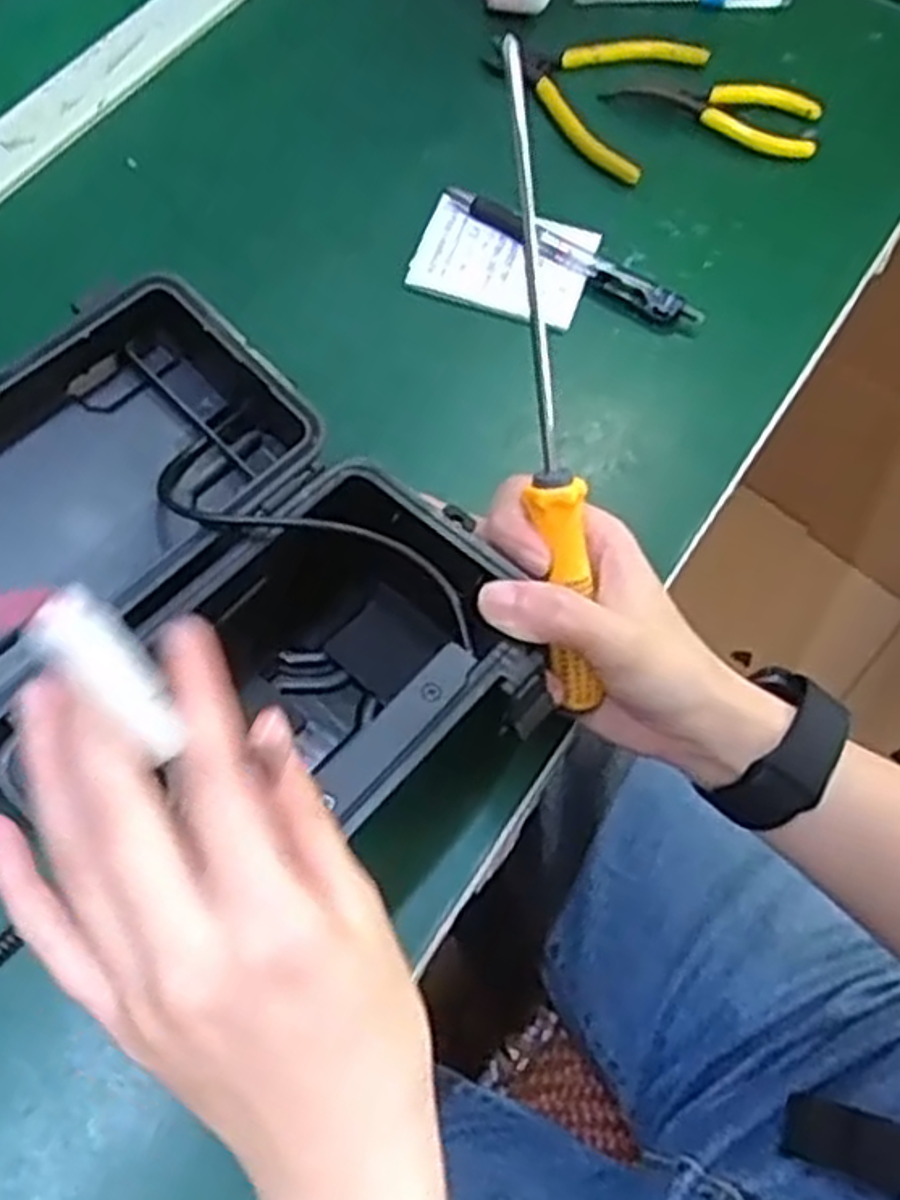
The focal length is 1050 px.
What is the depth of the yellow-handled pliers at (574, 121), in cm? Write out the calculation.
Opposite edges: (524, 57), (711, 56)
True span across the view ≈ 10.6 cm
Span in the image = √((711 − 524)² + (57 − 56)²) = 187 px
Distance from the camera = focal length × true span / span in the image = 1050 × 10.6 / 187 = 59.5 cm
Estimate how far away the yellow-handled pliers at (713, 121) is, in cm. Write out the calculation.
Opposite edges: (615, 88), (810, 159)
True span across the view ≈ 11.7 cm
Span in the image = √((810 − 615)² + (159 − 88)²) = 208 px
Distance from the camera = focal length × true span / span in the image = 1050 × 11.7 / 208 = 59.1 cm
